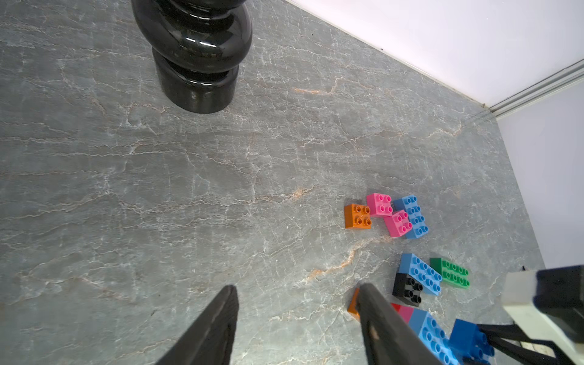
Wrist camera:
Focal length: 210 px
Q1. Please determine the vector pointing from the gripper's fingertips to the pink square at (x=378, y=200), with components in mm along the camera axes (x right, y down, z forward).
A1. (130, -20, 225)

